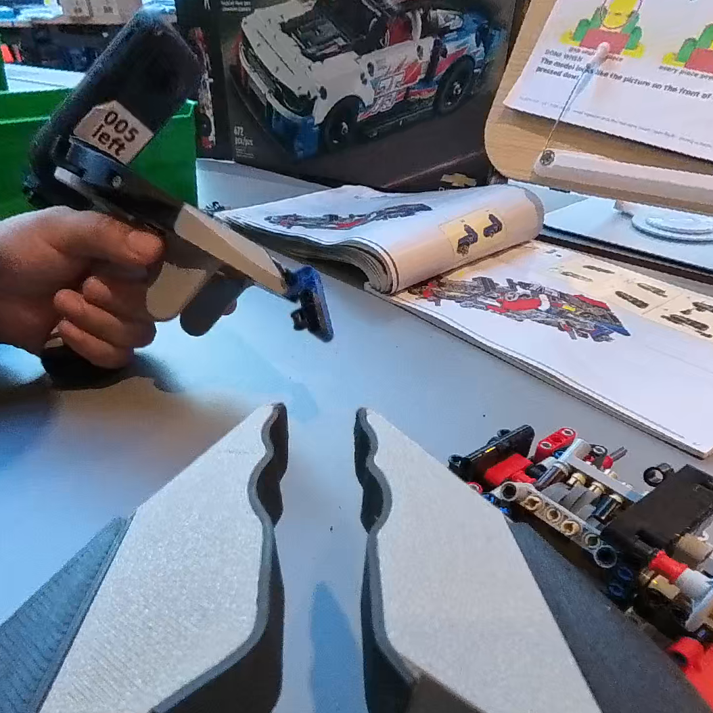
Q1. Quick one: depth of the spot at [572, 418] in mm? Leave out the unit.
A1. 312

Q2. Distance of the spot at [381, 76] from the lens in mm? Leave out the unit.
A2. 685

Q3. How far are the spot at [351, 563] and the spot at [49, 680] from each other in mm? Leave out the unit.
A3. 168

Q4. What is the Euclidean distance between the spot at [380, 653] and the spot at [349, 488] in mm? Leave out the unit.
A4. 191

Q5. what's the real distance the spot at [532, 73] to the spot at [572, 418]
(in mm) Leave out the unit.
A5. 361

